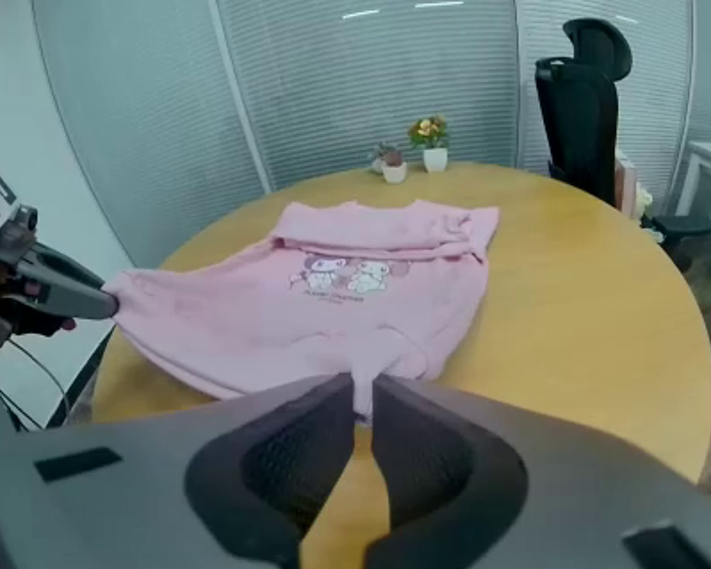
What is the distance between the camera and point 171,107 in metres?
0.860

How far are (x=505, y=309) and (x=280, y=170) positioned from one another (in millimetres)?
1047

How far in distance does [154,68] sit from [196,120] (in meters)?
0.303

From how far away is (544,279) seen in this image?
31.6cm

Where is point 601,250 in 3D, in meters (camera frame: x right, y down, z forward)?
(0.383, -0.040, 0.326)

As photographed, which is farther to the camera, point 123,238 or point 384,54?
point 123,238

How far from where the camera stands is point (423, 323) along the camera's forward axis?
29.5cm

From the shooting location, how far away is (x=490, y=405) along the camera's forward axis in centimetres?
8.4

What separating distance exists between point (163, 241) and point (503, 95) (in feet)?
5.919

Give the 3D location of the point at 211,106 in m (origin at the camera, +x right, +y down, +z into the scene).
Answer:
(-0.595, -0.694, 0.866)

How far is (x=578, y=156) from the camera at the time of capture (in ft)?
2.026

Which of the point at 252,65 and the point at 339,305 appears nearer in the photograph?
the point at 339,305

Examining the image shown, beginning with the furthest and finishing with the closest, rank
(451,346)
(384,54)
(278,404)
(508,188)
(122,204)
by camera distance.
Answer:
1. (122,204)
2. (384,54)
3. (508,188)
4. (451,346)
5. (278,404)

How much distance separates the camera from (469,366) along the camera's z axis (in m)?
0.257

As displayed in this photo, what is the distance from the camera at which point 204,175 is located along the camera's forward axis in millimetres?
1068

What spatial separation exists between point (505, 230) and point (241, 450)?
1.546 feet

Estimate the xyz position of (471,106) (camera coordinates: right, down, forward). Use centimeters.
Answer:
(44.4, -67.2, 83.3)

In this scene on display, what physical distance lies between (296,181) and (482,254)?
3.090ft

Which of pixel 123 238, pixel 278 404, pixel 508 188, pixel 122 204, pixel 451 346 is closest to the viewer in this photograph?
pixel 278 404

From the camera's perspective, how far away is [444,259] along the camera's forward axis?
38.2cm

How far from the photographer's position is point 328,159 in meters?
1.021

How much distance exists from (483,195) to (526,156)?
0.684m

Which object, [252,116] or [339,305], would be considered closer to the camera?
[339,305]
